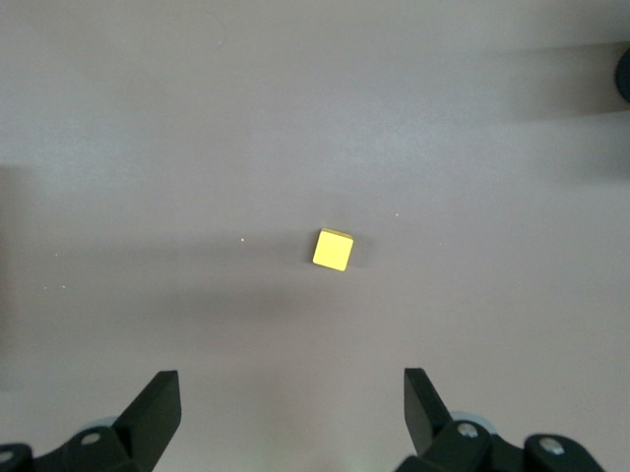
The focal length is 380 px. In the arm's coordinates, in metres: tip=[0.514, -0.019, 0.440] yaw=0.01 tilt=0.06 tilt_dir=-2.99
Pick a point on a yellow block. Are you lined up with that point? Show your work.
Yellow block: at (333, 248)
Spot straight below the gripper: (323, 244)
Error right in the image ~ 0.014 m
Error up in the image ~ -0.005 m
Image right, in the arm's axes = (cos(yaw), sin(yaw)) = (cos(0.01), sin(0.01)) = (1.000, 0.010)
Image up, in the arm's axes = (-sin(yaw), cos(yaw)) = (-0.010, 1.000)
Move = error right * image right + error up * image up = 0.014 * (1.000, 0.010) + (-0.005) * (-0.010, 1.000) = (0.014, -0.005) m
Goal = tip + move = (0.514, -0.019) + (0.014, -0.005) = (0.528, -0.024) m
Length of the move = sqrt(0.014**2 + (-0.005)**2) = 0.015 m
Lined up (within 0.02 m)? 0.015 < 0.02, so yes
